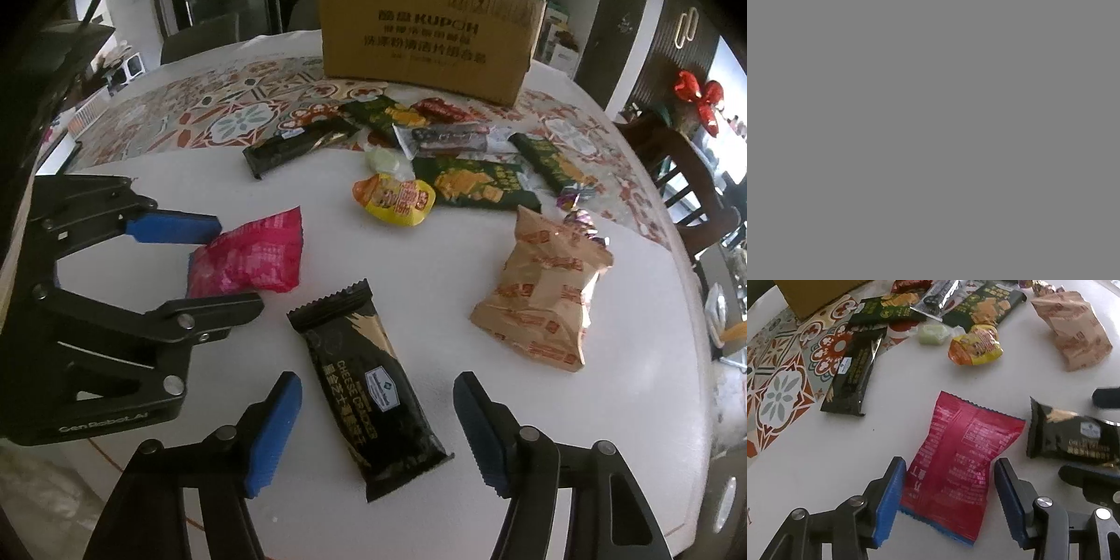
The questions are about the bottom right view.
- What would you say the width of the pink snack packet located at (962,447) is?
1: 0.369 metres
2: 0.181 metres
3: 0.043 metres
4: 0.089 metres
- 3: 0.043 metres
- Which has the larger depth value, the long black bar located at (854,373) or the white table located at (817,484)?
1: the long black bar
2: the white table
- 1: the long black bar
- Can you tell how far the pink snack packet located at (962,447) is from the camera?
1: 0.066 metres
2: 0.189 metres
3: 0.112 metres
4: 0.039 metres
- 3: 0.112 metres
